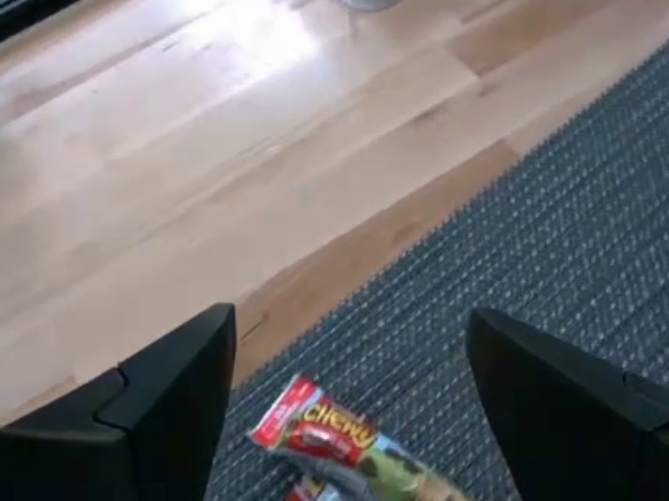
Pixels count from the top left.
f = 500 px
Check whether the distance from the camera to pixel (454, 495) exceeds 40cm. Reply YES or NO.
NO
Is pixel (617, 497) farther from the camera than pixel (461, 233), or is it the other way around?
Pixel (461, 233)
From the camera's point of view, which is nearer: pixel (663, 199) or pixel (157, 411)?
Pixel (157, 411)
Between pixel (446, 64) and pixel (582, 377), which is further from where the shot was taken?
Pixel (446, 64)
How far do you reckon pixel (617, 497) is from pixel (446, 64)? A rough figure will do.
About 31cm
